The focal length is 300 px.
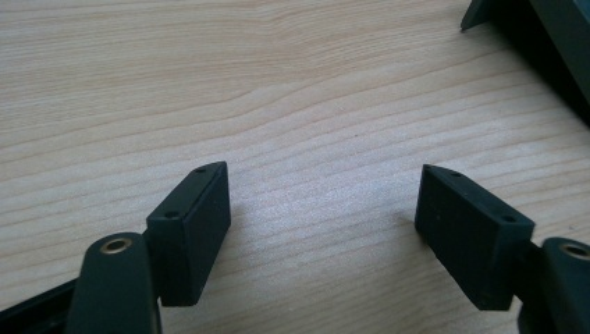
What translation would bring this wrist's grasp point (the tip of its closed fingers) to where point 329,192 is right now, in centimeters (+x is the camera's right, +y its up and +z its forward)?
(0.4, -0.2, 0.5)

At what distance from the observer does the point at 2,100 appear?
137mm

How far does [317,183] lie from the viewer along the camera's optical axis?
12.0 cm

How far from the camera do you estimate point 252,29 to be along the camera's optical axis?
0.161 meters

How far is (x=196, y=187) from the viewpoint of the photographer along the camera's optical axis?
78 mm

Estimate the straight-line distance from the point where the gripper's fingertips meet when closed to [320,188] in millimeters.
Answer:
5

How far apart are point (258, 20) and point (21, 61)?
0.119 metres

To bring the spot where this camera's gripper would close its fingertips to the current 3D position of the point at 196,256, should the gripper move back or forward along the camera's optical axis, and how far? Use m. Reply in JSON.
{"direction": "back", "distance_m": 0.044}

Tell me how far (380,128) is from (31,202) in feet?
0.467

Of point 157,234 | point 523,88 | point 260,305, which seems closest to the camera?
point 157,234

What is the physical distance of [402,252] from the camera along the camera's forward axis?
0.353ft

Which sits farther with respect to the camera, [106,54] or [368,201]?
[106,54]

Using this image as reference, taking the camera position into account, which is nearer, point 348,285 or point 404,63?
point 348,285

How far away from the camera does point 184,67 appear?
148mm

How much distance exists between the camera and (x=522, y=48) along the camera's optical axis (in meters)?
0.157

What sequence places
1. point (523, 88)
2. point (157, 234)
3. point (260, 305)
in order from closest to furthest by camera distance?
point (157, 234)
point (260, 305)
point (523, 88)

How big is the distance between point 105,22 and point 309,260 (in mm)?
165

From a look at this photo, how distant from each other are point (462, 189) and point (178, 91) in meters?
0.123

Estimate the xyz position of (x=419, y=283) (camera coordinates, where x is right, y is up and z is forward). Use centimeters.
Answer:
(4.2, -3.9, 10.2)

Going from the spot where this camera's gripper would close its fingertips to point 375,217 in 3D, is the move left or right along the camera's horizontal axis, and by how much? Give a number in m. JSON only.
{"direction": "right", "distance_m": 0.020}

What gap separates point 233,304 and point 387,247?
57 millimetres

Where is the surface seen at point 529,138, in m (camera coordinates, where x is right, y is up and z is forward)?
(0.102, 0.013, 0.131)

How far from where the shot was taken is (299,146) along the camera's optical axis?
0.128 metres

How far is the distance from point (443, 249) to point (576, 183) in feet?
0.276

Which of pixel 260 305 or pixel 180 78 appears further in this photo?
pixel 180 78

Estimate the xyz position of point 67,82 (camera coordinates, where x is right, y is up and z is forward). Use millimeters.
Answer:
(-108, 40, 142)

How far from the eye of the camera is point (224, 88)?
0.465ft
